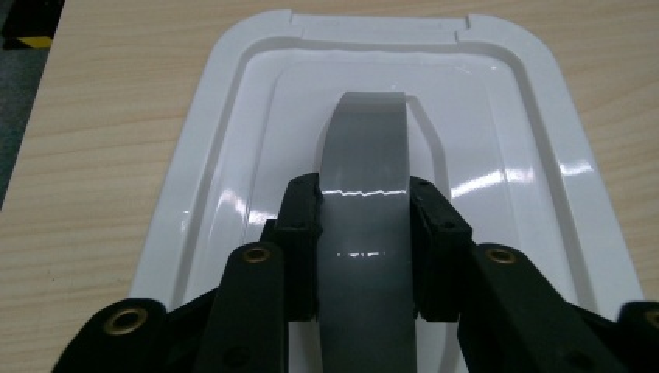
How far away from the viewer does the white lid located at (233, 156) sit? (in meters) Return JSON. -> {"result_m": 0.149}
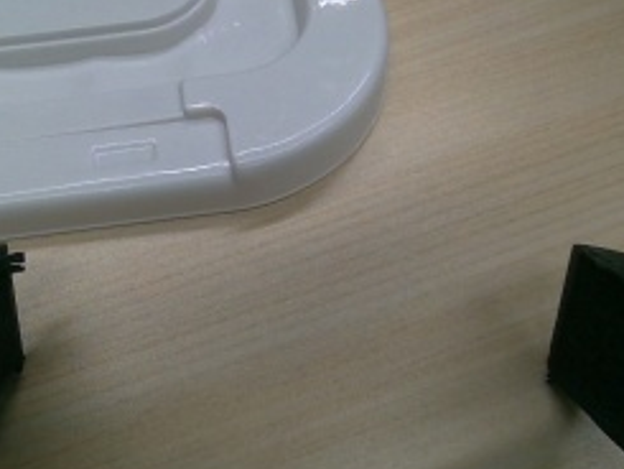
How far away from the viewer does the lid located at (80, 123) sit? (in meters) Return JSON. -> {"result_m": 0.105}
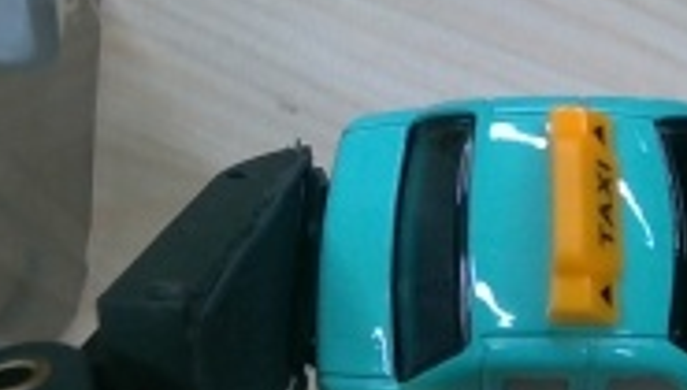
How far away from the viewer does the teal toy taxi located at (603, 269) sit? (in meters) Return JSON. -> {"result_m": 0.073}
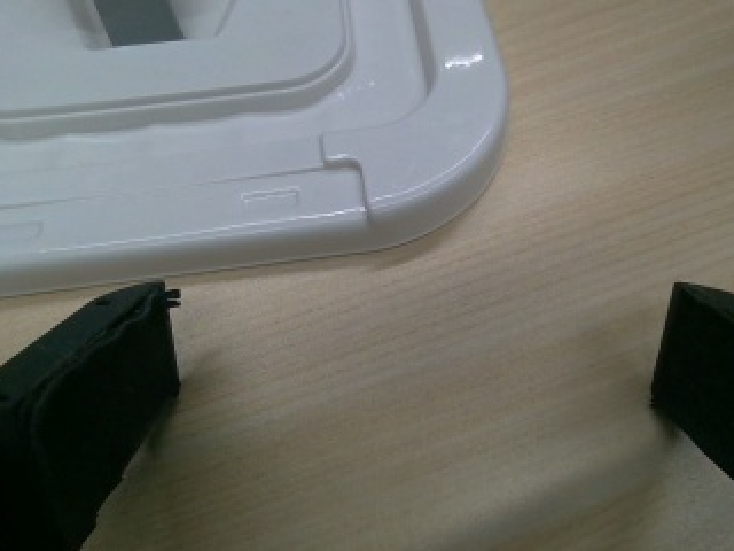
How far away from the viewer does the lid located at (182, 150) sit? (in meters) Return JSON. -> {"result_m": 0.118}
